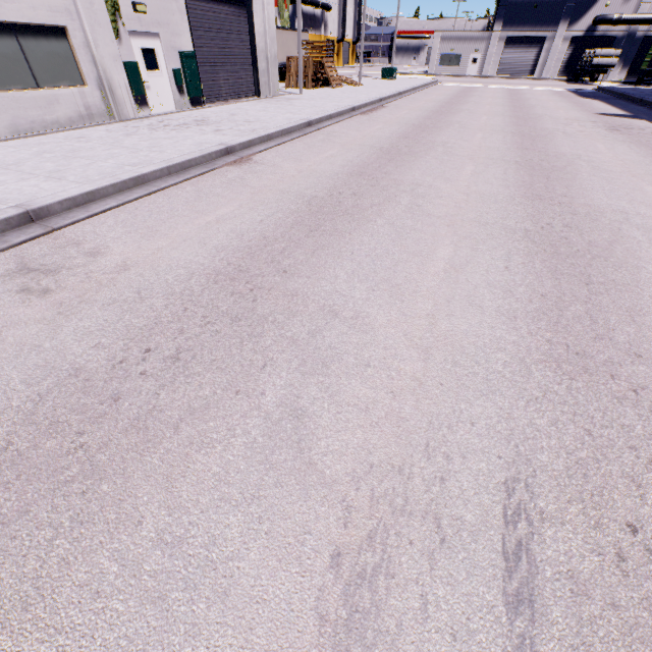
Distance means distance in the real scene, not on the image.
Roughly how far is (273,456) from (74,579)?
117 cm

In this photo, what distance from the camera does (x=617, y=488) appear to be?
2.11 m

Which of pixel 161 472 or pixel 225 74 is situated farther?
pixel 225 74

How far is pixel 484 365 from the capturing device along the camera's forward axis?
2943 millimetres

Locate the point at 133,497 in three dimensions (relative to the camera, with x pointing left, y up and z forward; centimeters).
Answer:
(119, -106, 202)

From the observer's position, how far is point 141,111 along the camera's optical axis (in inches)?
498

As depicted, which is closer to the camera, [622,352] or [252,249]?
[622,352]

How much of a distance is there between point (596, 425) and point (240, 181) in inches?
280

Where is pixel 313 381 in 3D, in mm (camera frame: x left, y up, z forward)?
(108, -470, 2762)

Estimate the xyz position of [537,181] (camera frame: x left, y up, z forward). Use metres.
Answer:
(-4.80, 3.27, 7.41)

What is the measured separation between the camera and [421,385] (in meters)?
2.75

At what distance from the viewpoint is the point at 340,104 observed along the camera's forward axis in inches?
637

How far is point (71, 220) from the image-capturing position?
16.8 ft

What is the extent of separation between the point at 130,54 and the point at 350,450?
15985mm

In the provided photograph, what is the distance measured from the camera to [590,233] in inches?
206

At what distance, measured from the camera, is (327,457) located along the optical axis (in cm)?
224

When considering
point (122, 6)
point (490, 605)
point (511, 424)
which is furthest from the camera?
point (122, 6)

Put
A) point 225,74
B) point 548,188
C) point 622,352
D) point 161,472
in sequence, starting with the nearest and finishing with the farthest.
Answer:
point 161,472 < point 622,352 < point 548,188 < point 225,74

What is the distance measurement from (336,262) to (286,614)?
141 inches

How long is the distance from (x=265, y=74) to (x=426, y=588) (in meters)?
23.7

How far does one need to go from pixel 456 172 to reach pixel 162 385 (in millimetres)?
8059

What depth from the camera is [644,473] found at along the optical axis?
220cm

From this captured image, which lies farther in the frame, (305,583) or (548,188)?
(548,188)
